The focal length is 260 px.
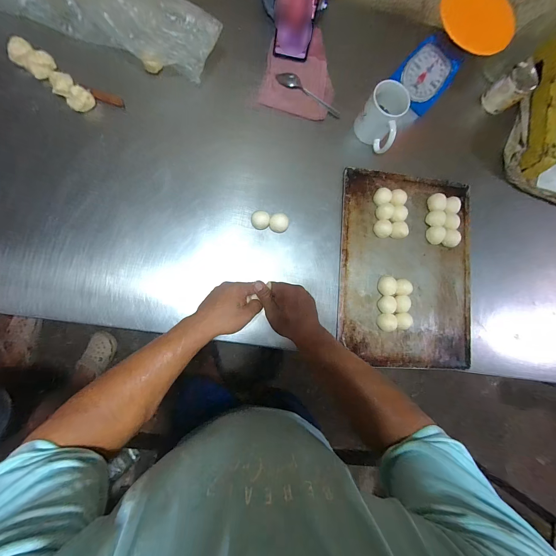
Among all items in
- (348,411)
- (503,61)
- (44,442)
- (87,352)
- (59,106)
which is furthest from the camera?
(87,352)

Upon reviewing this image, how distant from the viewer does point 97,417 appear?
30.6cm

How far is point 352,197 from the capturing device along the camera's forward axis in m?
0.601

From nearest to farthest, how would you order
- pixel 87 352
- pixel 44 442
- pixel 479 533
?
1. pixel 479 533
2. pixel 44 442
3. pixel 87 352

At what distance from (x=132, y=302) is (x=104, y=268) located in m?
0.088

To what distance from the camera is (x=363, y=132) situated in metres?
0.595

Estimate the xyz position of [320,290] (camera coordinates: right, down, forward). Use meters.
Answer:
(0.095, 0.027, 0.578)

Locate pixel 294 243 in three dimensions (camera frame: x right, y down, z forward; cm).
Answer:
(3.7, -7.7, 57.9)

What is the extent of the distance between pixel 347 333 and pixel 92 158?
2.153 feet

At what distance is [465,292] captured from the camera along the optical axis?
622 millimetres

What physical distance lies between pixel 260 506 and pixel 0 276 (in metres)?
0.622

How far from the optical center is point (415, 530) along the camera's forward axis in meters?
0.213

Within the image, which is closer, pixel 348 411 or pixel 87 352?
pixel 348 411

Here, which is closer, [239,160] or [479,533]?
[479,533]

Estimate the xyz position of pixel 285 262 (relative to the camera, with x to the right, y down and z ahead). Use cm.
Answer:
(1.6, -3.4, 57.7)

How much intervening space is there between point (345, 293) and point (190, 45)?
57.8 cm

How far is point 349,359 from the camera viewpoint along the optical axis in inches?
16.30

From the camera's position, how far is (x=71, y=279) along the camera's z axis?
1.671 feet

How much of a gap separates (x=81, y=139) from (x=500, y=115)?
40.72 inches

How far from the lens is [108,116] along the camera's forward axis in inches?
21.19

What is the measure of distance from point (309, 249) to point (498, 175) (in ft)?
1.925

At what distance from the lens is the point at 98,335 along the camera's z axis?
118.5 centimetres

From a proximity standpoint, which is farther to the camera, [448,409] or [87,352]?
[448,409]
